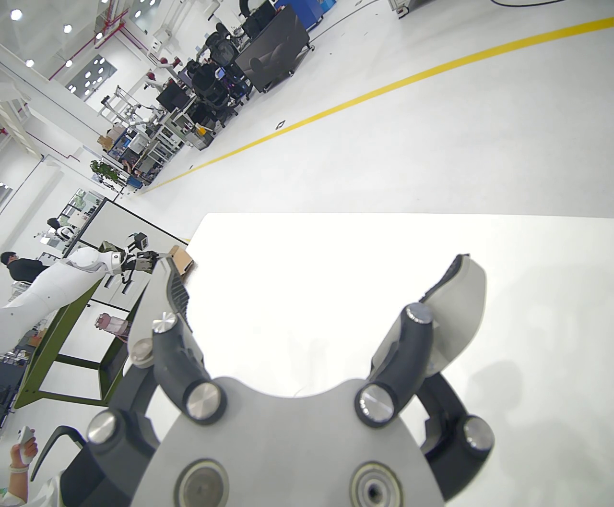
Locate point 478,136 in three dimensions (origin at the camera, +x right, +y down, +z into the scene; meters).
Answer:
(0.815, -0.473, 1.023)

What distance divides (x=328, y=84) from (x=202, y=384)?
2885 millimetres

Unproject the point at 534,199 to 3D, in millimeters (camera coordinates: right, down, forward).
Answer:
(817, -132, 755)

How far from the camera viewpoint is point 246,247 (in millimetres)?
574

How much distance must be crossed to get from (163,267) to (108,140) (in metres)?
5.96

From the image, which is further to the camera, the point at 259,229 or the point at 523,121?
the point at 523,121

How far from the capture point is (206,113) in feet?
13.04

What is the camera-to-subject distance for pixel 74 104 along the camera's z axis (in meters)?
4.08

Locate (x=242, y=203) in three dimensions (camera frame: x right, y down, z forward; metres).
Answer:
(-0.579, -0.328, 2.178)

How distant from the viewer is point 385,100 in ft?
5.37

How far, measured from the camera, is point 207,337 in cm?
49.7

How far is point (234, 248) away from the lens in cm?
60.6

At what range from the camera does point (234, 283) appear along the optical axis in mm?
532

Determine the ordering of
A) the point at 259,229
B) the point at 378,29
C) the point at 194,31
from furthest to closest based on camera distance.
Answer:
the point at 194,31 > the point at 378,29 > the point at 259,229

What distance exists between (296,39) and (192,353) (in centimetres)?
415.0

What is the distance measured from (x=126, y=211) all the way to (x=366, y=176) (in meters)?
1.56

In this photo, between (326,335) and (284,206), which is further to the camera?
(284,206)

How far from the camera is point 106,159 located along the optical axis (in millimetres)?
4533

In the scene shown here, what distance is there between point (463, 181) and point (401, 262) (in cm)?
90.1

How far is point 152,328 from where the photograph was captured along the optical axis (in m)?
0.08

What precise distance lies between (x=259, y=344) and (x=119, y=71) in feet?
24.92

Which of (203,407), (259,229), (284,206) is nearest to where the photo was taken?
(203,407)
